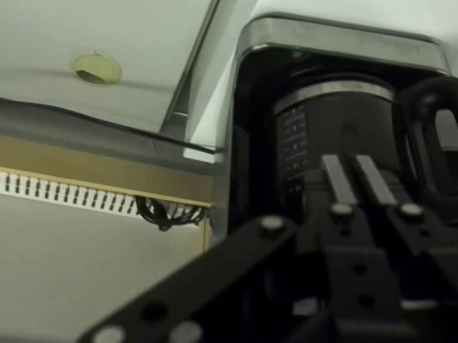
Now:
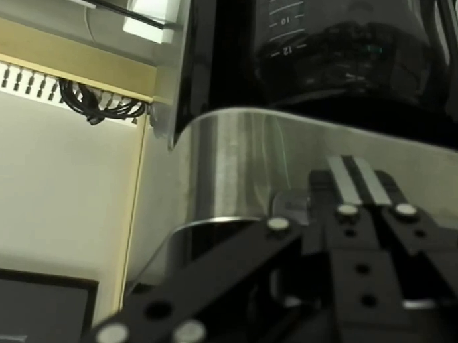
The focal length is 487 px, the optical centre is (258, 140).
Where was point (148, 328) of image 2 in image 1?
on the gripper
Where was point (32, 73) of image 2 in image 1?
[115, 194]
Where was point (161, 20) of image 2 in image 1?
[212, 147]
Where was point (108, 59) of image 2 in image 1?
[172, 176]
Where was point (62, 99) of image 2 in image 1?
[137, 212]
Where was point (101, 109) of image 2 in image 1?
[169, 217]
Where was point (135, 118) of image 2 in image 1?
[196, 222]
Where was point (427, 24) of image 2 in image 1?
[400, 154]
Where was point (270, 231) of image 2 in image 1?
on the gripper
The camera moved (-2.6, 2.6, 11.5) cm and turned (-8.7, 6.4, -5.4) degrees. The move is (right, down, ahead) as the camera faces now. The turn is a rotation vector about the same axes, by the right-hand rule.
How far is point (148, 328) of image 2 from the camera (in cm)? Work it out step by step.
In image 1: it moves with the camera, so can't triangulate
Estimated depth ≈ 8.7 cm
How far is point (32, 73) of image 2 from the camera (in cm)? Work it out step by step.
In image 1: (115, 194)
Lens distortion: small
Without the rotation = (115, 194) rotated by (8.7, -6.4, 5.4) degrees = (53, 104)
Shift in y = 104 − 73 = 31 px
Pixels from centre = 104 − 140 = -36 px
Depth = (focal length × move down − pixels from centre × move ahead) / shift = (487 × 2.6 − (-36) × 11.5) / 31 = (1266.2 − (-414)) / 31 = 1680.2 / 31 = 54.2 cm
